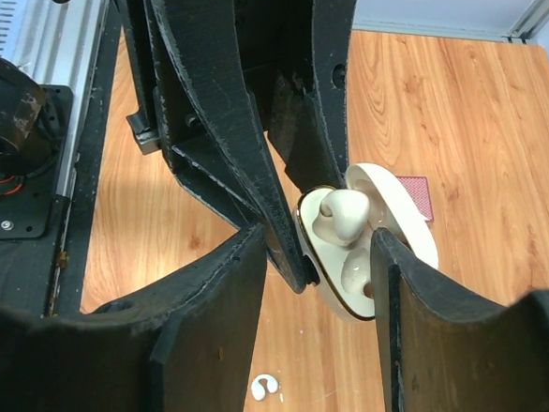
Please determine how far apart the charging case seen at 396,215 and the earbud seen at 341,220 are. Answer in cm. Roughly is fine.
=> I'd say 2 centimetres.
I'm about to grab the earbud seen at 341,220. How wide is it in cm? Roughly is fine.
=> It measures about 2 centimetres.
